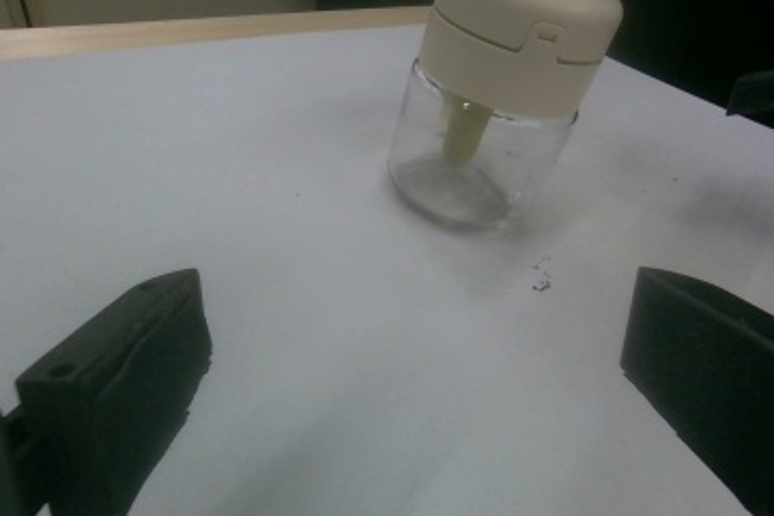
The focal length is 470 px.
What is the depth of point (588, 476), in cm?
16.3
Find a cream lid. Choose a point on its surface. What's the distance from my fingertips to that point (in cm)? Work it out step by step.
Where the fingertips would meet: pixel (407, 289), depth ≈ 11.4 cm
Cream lid: pixel (510, 54), depth ≈ 18.3 cm
Ahead = object depth − fingertip depth = 18.3 − 11.4 = 6.9 cm
Right of the fingertips ≈ 4.6 cm
Down from the fingertips ≈ -8.8 cm
Straight-line distance = √(ahead² + right² + down²) = √(6.9² + 4.6² + (-8.8)²) = 12.1 cm
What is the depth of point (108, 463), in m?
0.060
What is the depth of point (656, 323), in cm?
8.2
